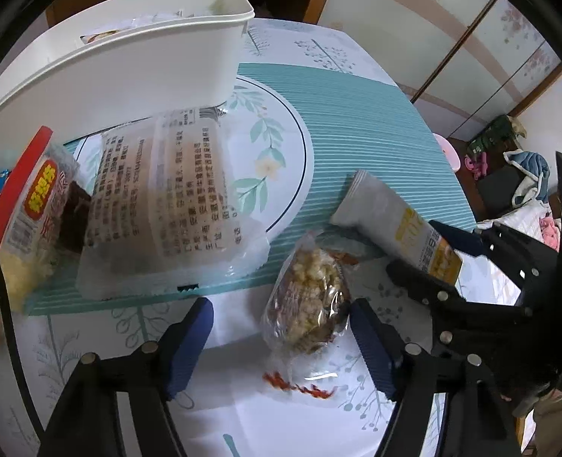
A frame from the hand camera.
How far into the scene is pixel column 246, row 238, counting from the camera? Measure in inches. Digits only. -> 4.1
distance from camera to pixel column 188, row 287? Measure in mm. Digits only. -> 109
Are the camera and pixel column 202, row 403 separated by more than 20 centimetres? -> No.
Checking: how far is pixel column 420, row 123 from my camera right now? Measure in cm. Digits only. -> 24.4
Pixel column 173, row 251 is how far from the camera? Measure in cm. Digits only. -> 9.1
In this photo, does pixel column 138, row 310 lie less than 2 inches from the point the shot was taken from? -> No.
